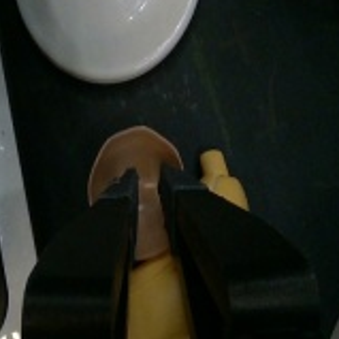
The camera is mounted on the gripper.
<question>Please compute the straight-line distance between the spot at pixel [299, 103] and the yellow toy at [156, 316]. (in cm)</question>
<answer>11.2 cm</answer>
<question>nearer the camera? the yellow toy at [156, 316] or the spot at pixel [276, 67]</question>
<answer>the yellow toy at [156, 316]</answer>
<question>So how far is the spot at pixel [276, 67] from the spot at pixel [261, 20]? (in cm)</question>
<answer>2.1 cm</answer>
<question>Quick one: depth of the spot at pixel [15, 58]? (in cm)</question>
<answer>16.8 cm</answer>
<question>camera to the spot at pixel [301, 24] distance pls
(in cm)</question>
<answer>18.7 cm</answer>
<question>Estimate the real-world distance between the spot at pixel [246, 99] and the spot at pixel [186, 13]. (in cm)</question>
<answer>4.6 cm</answer>
<question>Tell me how far it is between the spot at pixel [15, 58] and the spot at pixel [301, 24]. (in cm)</question>
<answer>15.5 cm</answer>
<question>please estimate depth for the spot at pixel [299, 103]
(in cm)</question>
<answer>18.3 cm</answer>
